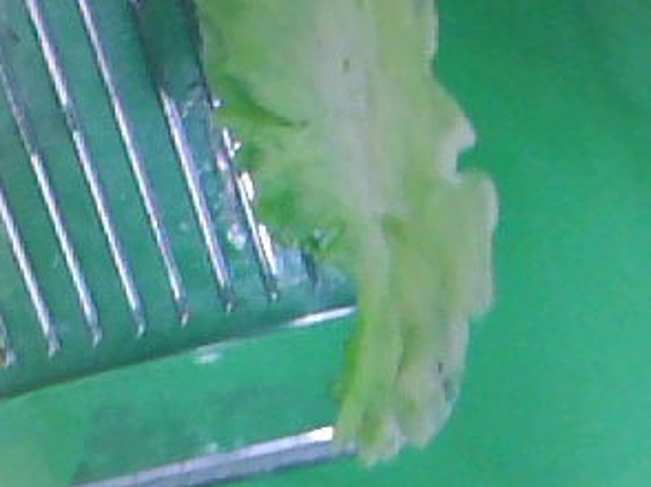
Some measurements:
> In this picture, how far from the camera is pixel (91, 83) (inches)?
9.7 in
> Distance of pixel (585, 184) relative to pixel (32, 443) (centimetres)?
15.0 cm
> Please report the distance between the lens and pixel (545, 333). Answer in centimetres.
26.4 cm
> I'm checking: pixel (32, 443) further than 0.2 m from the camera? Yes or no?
yes
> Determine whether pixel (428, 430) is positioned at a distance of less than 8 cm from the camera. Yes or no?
no
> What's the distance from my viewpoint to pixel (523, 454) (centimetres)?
27.5 cm
